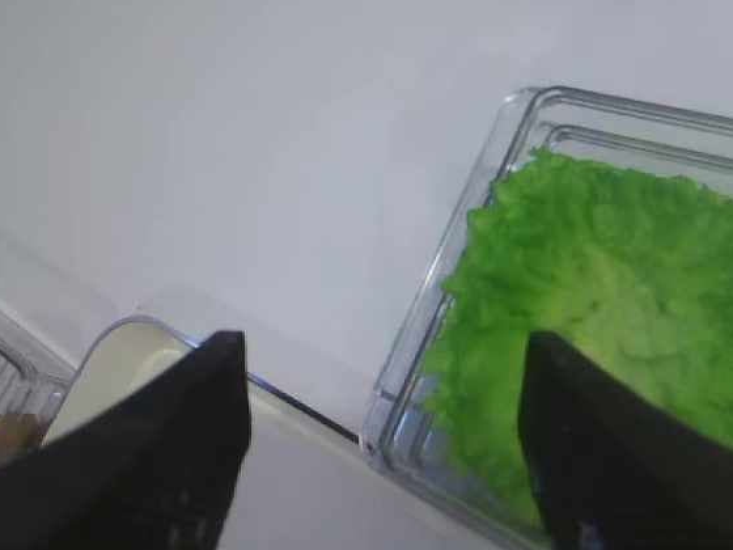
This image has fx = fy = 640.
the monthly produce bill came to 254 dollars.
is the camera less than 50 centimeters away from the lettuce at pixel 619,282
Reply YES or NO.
YES
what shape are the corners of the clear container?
rounded
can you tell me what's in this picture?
a bright green ruffled leaf, like lettuce, sits in a clear plastic container on a white surface, with two dark blurry gripper fingers at the bottom and parts of other containers at the lower left.
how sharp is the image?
a bit soft and blurry
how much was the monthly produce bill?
it was 254 dollars.
